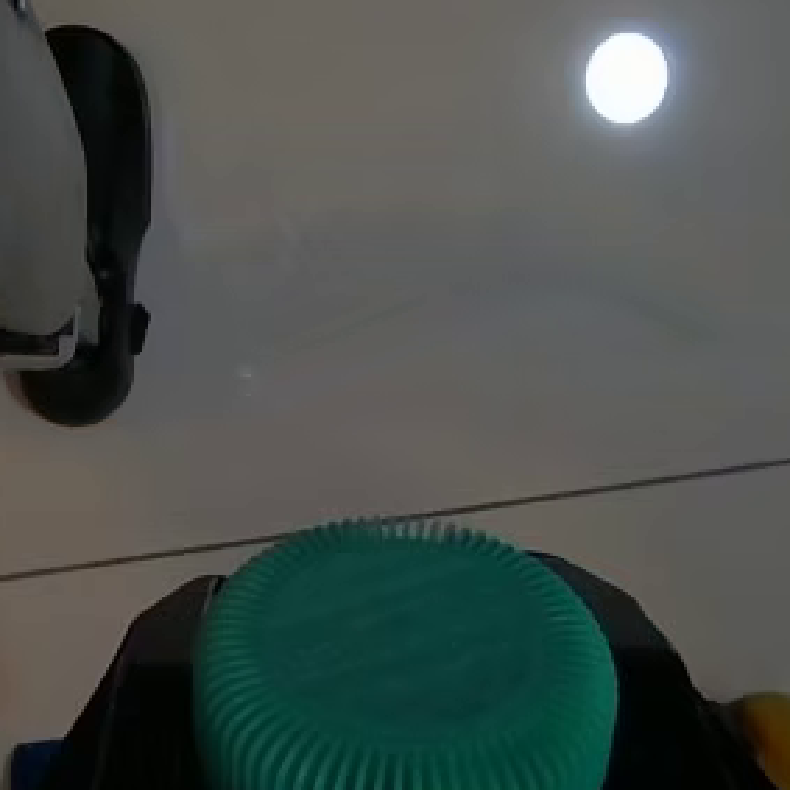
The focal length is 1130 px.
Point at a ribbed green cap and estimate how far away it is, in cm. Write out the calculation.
Pixel: (400, 682)
Opposite edges: (199, 739), (609, 739)
Size in the image = 609 - 199 = 410 px
Actual size ≈ 2.5 cm
Distance from the camera = focal length * actual size / size in the image = 1130 * 2.5 / 410 = 6.9 cm
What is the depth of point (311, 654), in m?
0.070
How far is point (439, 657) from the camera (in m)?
0.069
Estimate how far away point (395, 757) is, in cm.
6.4
